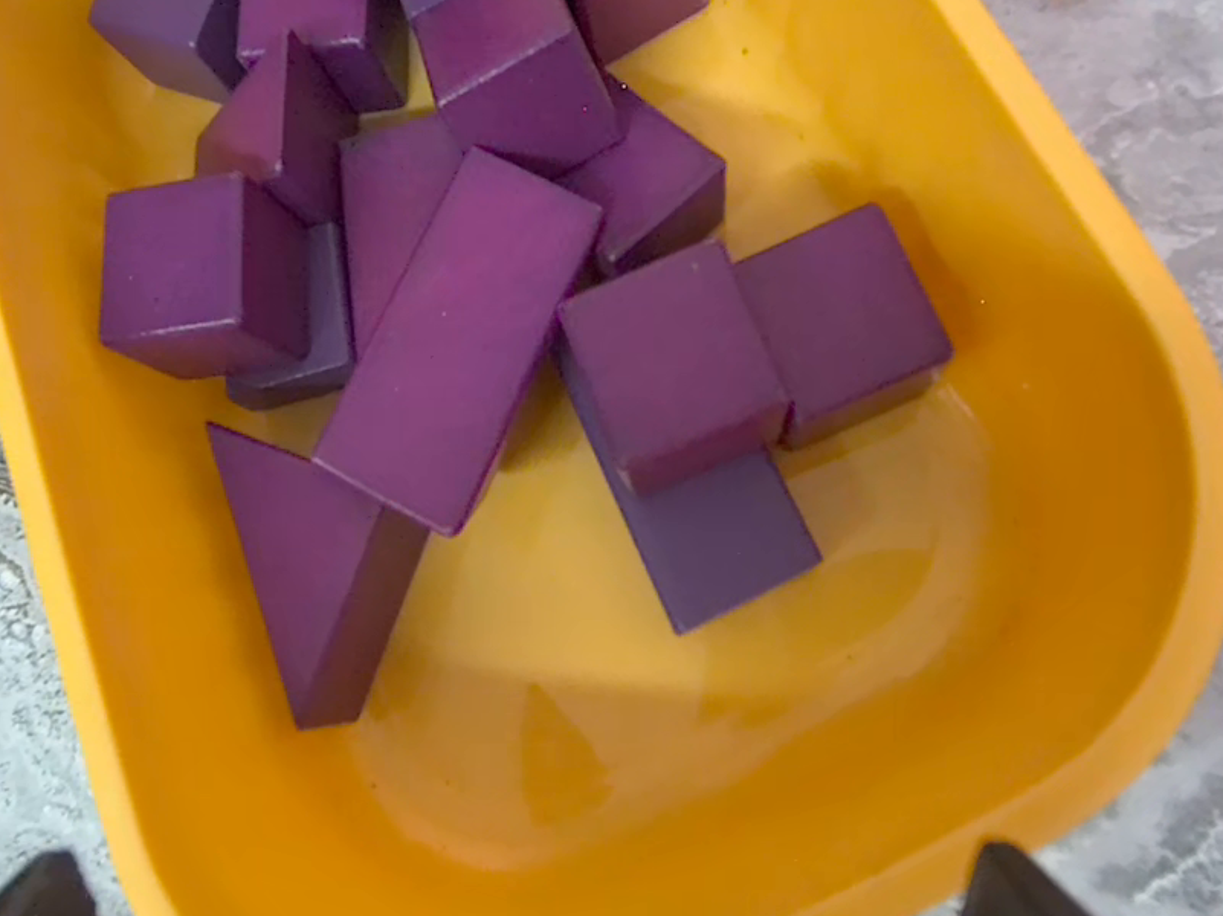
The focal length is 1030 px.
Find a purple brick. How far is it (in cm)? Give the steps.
Pixel: (420, 420)
Edge pixels: (382, 501), (546, 182)
Apparent size = √((546 - 382)² + (501 - 182)²) = 359 px
Physical size ≈ 6.5 cm
Depth = focal length × physical size / apparent size = 1030 × 6.5 / 359 = 18.6 cm
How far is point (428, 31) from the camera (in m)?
0.205
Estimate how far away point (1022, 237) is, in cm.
15.5
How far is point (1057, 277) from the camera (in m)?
0.151
